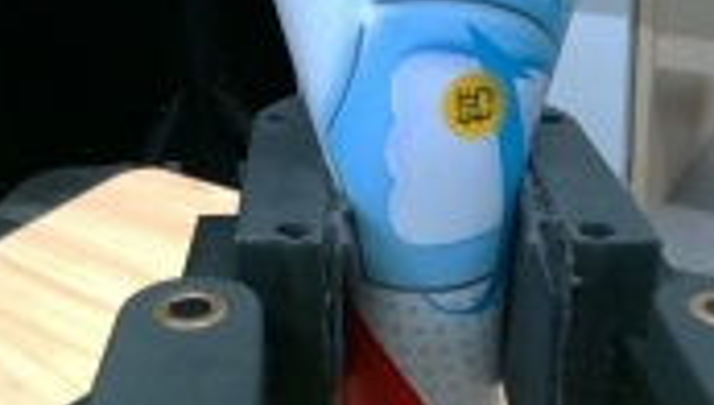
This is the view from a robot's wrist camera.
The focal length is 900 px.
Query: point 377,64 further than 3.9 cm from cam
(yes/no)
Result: Yes.
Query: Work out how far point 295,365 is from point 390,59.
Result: 2.7 cm.
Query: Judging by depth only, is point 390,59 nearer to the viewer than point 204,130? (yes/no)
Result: Yes.
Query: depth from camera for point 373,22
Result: 7.5 cm.
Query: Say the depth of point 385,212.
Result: 8.2 cm.
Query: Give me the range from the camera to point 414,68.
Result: 7.6 cm.
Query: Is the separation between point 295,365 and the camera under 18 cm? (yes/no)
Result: Yes.
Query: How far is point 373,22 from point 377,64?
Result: 0.4 cm.
